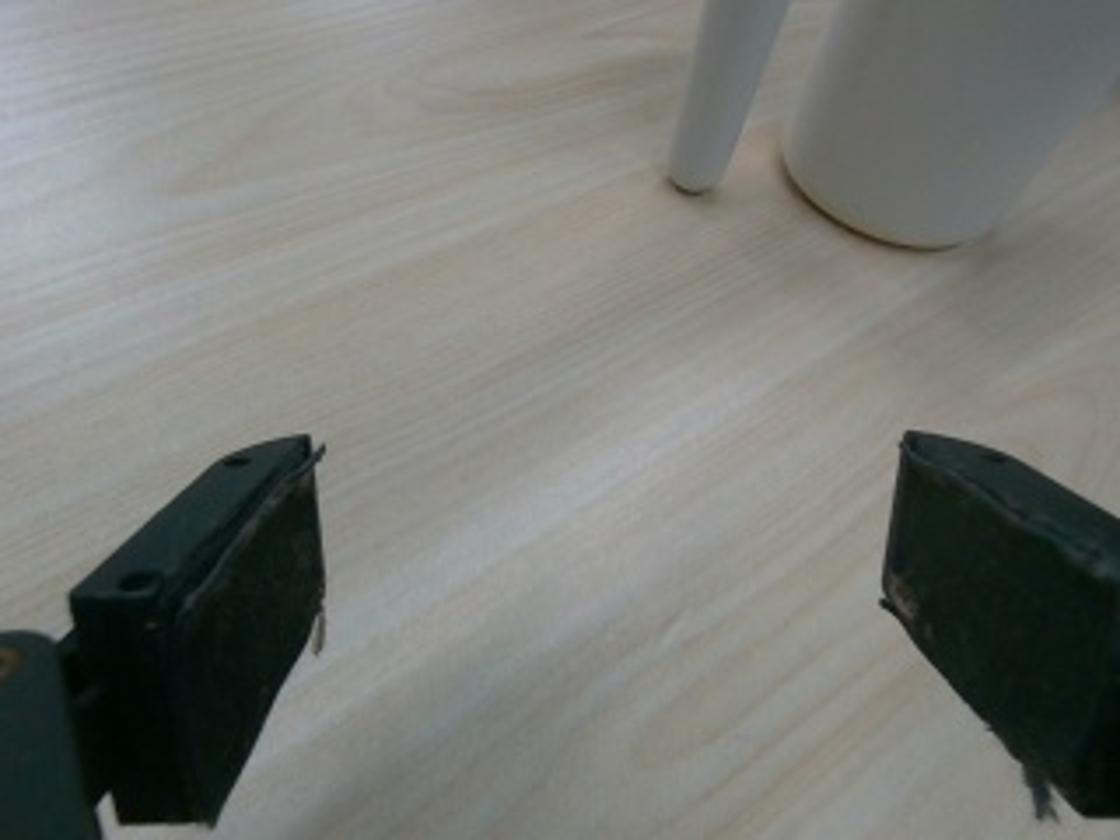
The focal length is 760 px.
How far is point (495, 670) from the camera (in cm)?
13.7
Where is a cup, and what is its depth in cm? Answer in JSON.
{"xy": [960, 106], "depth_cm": 18.9}
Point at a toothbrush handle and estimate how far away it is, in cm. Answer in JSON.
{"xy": [722, 89], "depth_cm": 19.9}
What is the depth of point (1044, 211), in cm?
24.8
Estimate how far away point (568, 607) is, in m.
0.146
